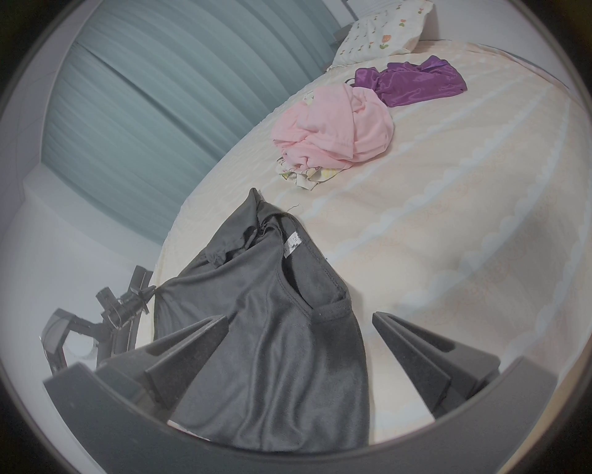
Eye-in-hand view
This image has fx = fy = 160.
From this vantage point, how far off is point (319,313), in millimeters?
133
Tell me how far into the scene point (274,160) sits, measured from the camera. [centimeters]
38.9
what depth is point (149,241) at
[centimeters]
188.6
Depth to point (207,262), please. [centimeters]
32.4
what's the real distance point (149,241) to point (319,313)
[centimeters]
283.5
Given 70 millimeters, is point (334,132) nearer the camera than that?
No
